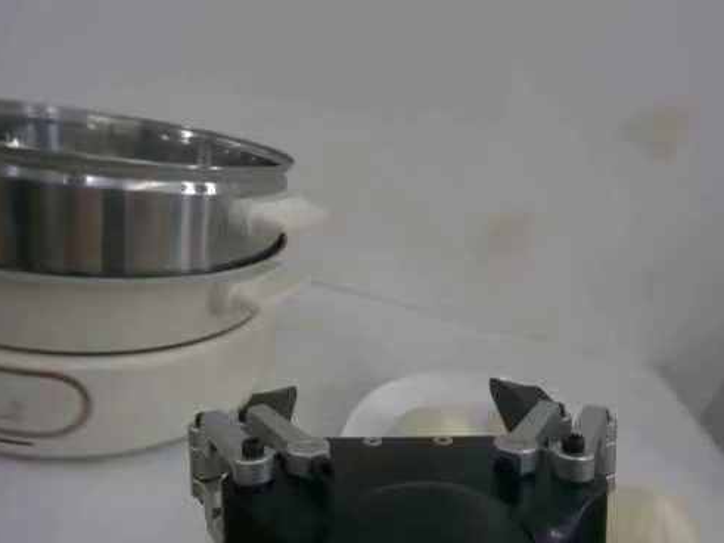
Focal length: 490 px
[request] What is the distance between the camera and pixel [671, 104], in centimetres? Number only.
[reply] 59.4
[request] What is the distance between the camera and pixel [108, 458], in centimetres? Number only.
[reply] 35.1
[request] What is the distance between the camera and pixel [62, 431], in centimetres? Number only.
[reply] 30.6
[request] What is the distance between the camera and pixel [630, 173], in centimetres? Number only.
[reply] 62.2
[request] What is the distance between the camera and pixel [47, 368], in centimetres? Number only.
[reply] 28.4
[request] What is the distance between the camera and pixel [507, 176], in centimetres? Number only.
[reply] 65.4
